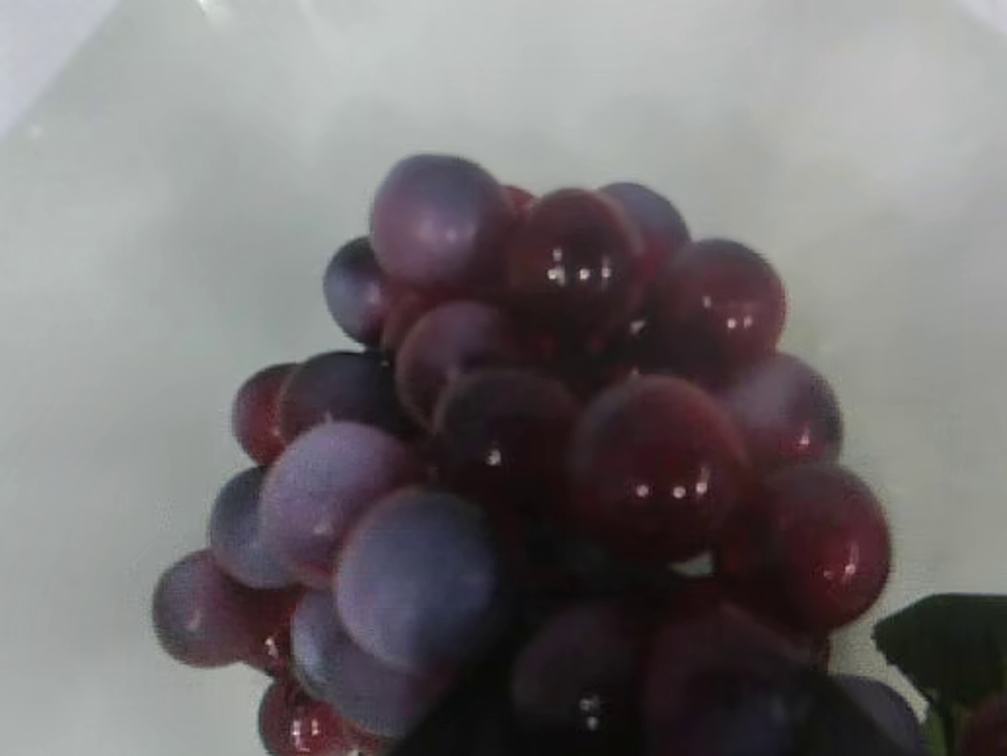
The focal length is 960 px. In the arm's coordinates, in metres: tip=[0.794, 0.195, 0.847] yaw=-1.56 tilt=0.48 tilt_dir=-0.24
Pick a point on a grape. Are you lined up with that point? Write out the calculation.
Grape: at (343, 466)
Where the gripper would land: (642, 688)
Gap right in the picture ~ -0.036 m
Gap up in the picture ~ 0.026 m
Picture right, in the arm's axes = (cos(yaw), sin(yaw)) = (cos(-1.56), sin(-1.56)) = (0.011, -1.000)
Picture up, in the arm's axes = (-sin(yaw), cos(yaw)) = (1.000, 0.011)
Move = gap right * picture right + gap up * picture up = -0.036 * (0.011, -1.000) + 0.026 * (1.000, 0.011) = (0.026, 0.036) m
New position = tip + move = (0.794, 0.195) + (0.026, 0.036) = (0.820, 0.231) m
Distance to move = sqrt(0.026**2 + 0.036**2) = 0.044 m
Lined up (within 0.02 m)? 0.044 >= 0.02, so no
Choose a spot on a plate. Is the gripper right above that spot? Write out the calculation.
Plate: at (998, 310)
Where the gripper would land: (642, 688)
Gap right in the picture ~ 0.078 m
Gap up in the picture ~ 0.062 m
Picture right, in the arm's axes = (cos(yaw), sin(yaw)) = (cos(-1.56), sin(-1.56)) = (0.011, -1.000)
Picture up, in the arm's axes = (-sin(yaw), cos(yaw)) = (1.000, 0.011)
Move = gap right * picture right + gap up * picture up = 0.078 * (0.011, -1.000) + 0.062 * (1.000, 0.011) = (0.063, -0.077) m
New position = tip + move = (0.794, 0.195) + (0.063, -0.077) = (0.857, 0.118) m
Distance to move = sqrt(0.063**2 + (-0.077)**2) = 0.099 m
Lined up (within 0.02 m)? 0.099 >= 0.02, so no
